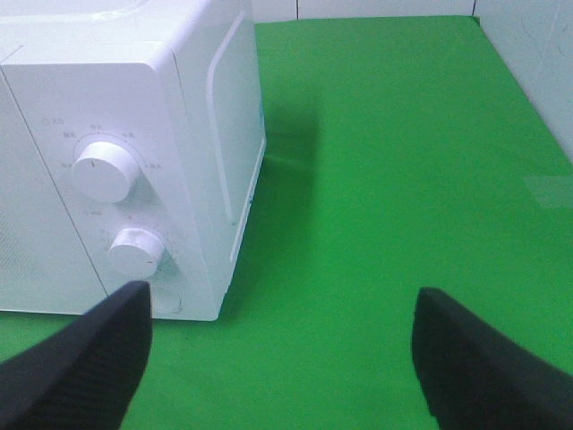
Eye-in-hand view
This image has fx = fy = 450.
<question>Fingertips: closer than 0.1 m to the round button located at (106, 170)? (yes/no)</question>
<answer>no</answer>
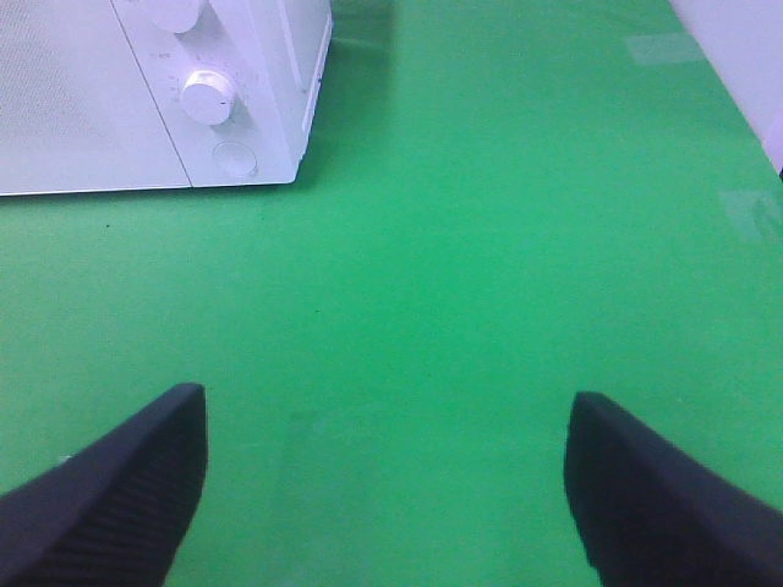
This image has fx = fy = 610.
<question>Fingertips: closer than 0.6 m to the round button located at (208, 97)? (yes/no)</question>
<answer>yes</answer>
